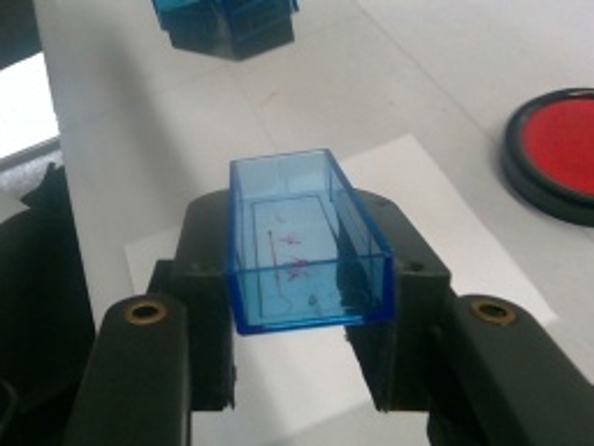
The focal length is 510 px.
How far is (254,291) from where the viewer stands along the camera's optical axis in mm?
78

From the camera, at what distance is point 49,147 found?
1.160 m

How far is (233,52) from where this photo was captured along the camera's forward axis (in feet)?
0.419

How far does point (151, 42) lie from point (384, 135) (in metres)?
0.167

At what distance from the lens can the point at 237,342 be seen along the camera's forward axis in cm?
20.0

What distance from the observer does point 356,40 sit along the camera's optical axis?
296mm

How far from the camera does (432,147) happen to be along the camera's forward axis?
9.69 inches

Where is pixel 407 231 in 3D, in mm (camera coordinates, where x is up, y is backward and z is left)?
(-1, -90, -19)

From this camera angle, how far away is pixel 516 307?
76mm

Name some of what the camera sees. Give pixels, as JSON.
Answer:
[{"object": "matching blue translucent plastic cap", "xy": [307, 242]}]

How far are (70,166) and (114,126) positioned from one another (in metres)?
0.034

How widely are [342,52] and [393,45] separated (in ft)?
0.094

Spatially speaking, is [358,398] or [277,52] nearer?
[358,398]

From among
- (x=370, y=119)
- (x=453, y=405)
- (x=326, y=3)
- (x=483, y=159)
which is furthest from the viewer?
(x=326, y=3)

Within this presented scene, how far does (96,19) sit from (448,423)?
355 millimetres

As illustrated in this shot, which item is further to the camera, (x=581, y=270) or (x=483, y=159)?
(x=483, y=159)

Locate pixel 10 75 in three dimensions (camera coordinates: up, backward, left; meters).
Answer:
(0.411, -1.312, 0.799)

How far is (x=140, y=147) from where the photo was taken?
26.5cm
